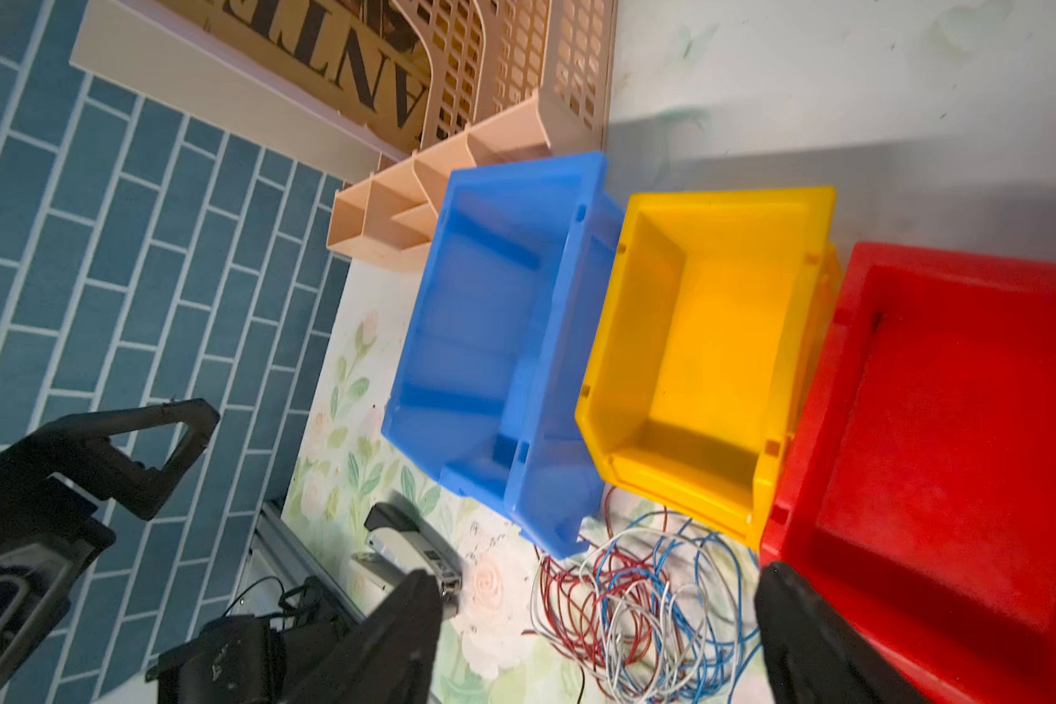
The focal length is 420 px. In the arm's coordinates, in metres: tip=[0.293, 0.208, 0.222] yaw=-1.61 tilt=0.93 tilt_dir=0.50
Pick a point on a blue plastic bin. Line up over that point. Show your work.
Blue plastic bin: at (512, 294)
Going straight down, the gripper lands at: (761, 527)
Gap right in the image: about -0.209 m
Gap up in the image: about 0.175 m
Image right, in the arm's axes = (cos(yaw), sin(yaw)) = (cos(-1.61), sin(-1.61)) = (-0.039, -0.999)
Image up, in the arm's axes = (-sin(yaw), cos(yaw)) = (0.999, -0.039)
Move = gap right * image right + gap up * image up = -0.209 * (-0.039, -0.999) + 0.175 * (0.999, -0.039) = (0.183, 0.202) m
New position = tip + move = (0.293, 0.208) + (0.183, 0.202) = (0.476, 0.410) m
Length of the move = sqrt(0.183^2 + 0.202^2) = 0.273 m
Lined up before the move (within 0.02 m)? 0.273 >= 0.02, so no
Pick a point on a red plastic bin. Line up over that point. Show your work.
Red plastic bin: at (976, 514)
Going straight down, the gripper lands at: (761, 527)
Gap right in the image: about 0.091 m
Gap up in the image: about 0.007 m
Image right, in the arm's axes = (cos(yaw), sin(yaw)) = (cos(-1.61), sin(-1.61)) = (-0.039, -0.999)
Image up, in the arm's axes = (-sin(yaw), cos(yaw)) = (0.999, -0.039)
Move = gap right * image right + gap up * image up = 0.091 * (-0.039, -0.999) + 0.007 * (0.999, -0.039) = (0.003, -0.091) m
New position = tip + move = (0.293, 0.208) + (0.003, -0.091) = (0.296, 0.117) m
Length of the move = sqrt(0.003^2 + (-0.091)^2) = 0.091 m
Lined up before the move (within 0.02 m)? 0.091 >= 0.02, so no
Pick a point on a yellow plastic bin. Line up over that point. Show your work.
Yellow plastic bin: at (725, 278)
Going straight down, the gripper lands at: (761, 527)
Gap right in the image: about -0.020 m
Gap up in the image: about 0.151 m
Image right, in the arm's axes = (cos(yaw), sin(yaw)) = (cos(-1.61), sin(-1.61)) = (-0.039, -0.999)
Image up, in the arm's axes = (-sin(yaw), cos(yaw)) = (0.999, -0.039)
Move = gap right * image right + gap up * image up = -0.020 * (-0.039, -0.999) + 0.151 * (0.999, -0.039) = (0.152, 0.014) m
New position = tip + move = (0.293, 0.208) + (0.152, 0.014) = (0.445, 0.222) m
Length of the move = sqrt(0.152^2 + 0.014^2) = 0.153 m
Lined up before the move (within 0.02 m)? 0.153 >= 0.02, so no
